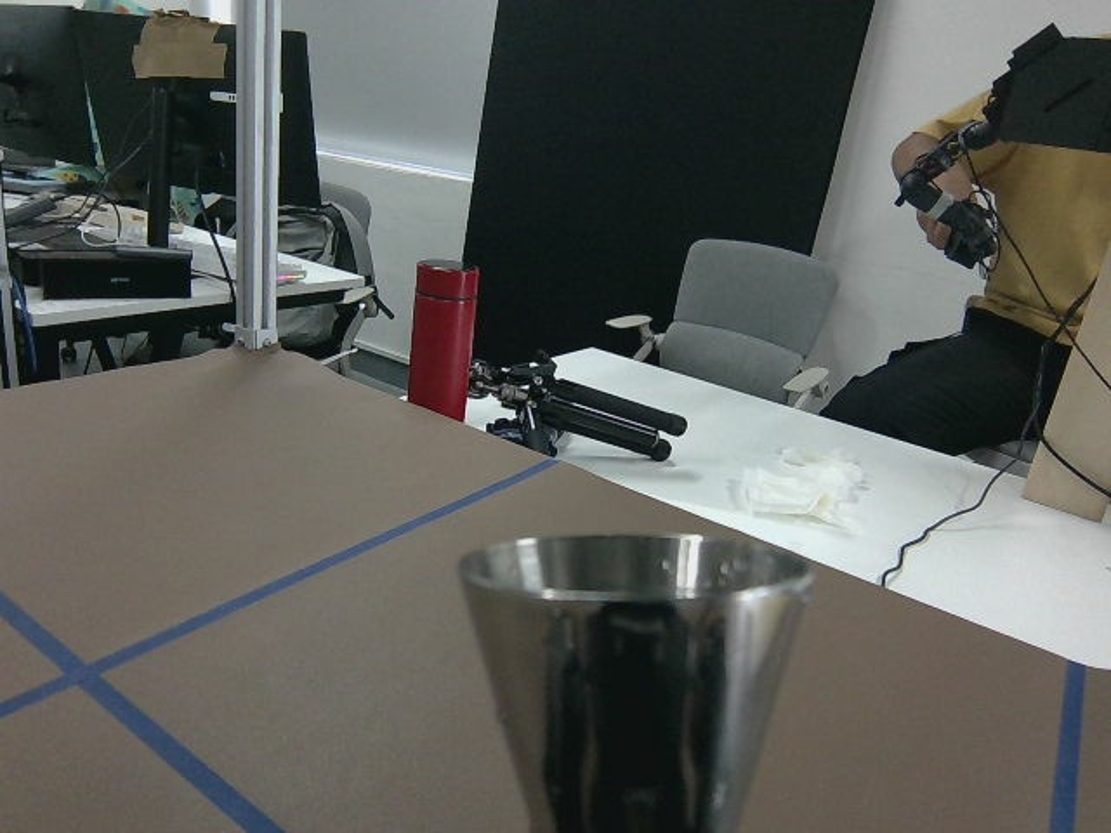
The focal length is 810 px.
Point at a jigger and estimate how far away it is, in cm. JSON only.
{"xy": [592, 606], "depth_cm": 19.3}
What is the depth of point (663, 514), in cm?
62.5
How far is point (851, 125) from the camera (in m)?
2.22
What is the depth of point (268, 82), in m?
0.77
